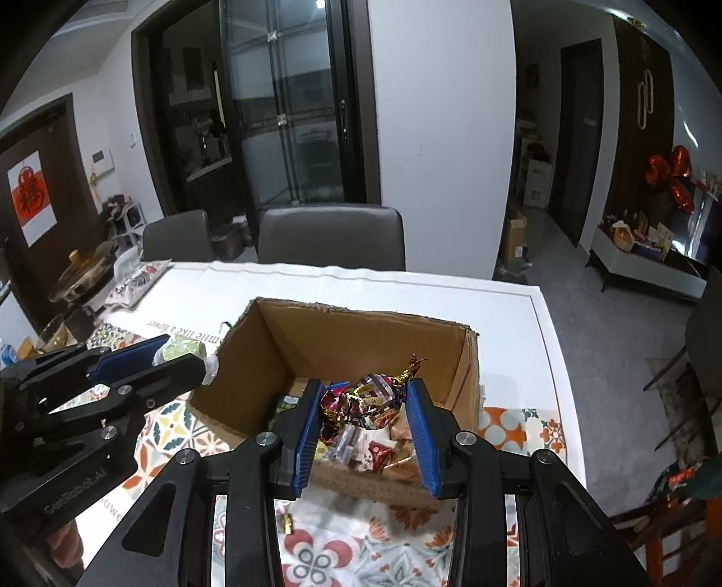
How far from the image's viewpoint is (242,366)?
276 mm

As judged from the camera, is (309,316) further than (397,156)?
No

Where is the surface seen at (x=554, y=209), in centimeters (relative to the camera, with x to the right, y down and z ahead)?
(215.5, -115.3, 247.4)

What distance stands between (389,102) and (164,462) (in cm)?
130.8

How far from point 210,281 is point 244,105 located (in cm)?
114.6

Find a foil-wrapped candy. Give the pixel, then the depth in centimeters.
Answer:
(368, 398), 11.0 centimeters

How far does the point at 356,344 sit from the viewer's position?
0.960ft

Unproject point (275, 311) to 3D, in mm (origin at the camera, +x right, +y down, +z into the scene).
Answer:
(-97, 0, 291)

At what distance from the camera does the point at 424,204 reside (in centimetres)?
119.7

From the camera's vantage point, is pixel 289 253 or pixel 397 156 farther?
pixel 397 156

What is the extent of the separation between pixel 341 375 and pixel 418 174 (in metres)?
1.06

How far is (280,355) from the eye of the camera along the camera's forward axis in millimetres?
350

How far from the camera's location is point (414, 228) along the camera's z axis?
1.29m

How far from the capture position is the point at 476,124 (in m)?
0.89

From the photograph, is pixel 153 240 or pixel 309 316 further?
pixel 153 240

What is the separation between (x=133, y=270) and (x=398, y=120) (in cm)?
111.7

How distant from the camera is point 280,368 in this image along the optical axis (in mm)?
357

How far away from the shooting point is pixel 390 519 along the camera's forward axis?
0.24 m
